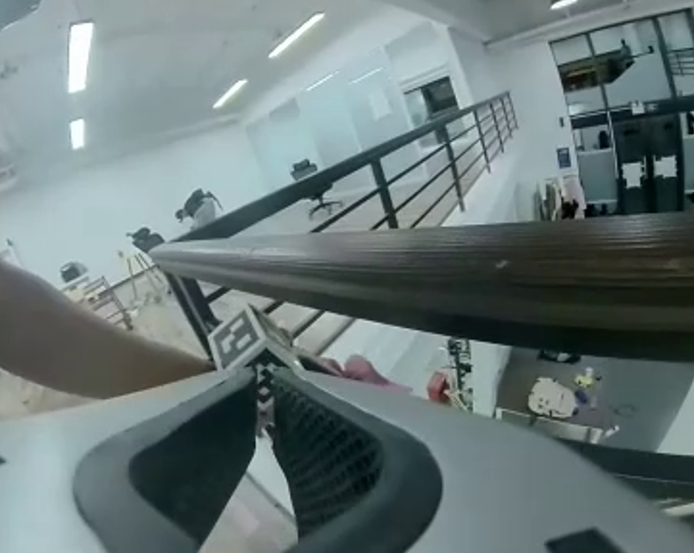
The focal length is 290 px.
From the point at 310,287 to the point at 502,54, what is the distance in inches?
317.70

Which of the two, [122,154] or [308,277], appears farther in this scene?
[122,154]

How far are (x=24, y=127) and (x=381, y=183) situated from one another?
5.796 m

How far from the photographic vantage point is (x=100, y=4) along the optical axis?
59.85 inches

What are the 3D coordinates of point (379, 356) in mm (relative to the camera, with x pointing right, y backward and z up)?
(168, -1485, -396)

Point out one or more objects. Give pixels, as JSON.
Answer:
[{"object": "rail", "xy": [575, 275]}]

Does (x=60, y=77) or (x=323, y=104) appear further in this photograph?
(x=323, y=104)

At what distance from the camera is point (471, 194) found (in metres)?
3.160

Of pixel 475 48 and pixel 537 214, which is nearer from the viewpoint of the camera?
pixel 475 48

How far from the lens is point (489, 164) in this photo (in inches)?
145.64

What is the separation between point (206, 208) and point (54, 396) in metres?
3.335

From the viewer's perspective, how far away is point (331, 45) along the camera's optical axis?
4.520 metres

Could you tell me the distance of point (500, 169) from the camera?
11.990ft

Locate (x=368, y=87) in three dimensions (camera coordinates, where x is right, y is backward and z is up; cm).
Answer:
(52.2, -455.8, 328.7)

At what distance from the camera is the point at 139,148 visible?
4.802 meters

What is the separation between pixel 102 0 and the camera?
148.9 cm

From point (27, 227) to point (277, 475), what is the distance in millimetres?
6351

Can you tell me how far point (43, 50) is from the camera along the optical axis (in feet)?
5.030
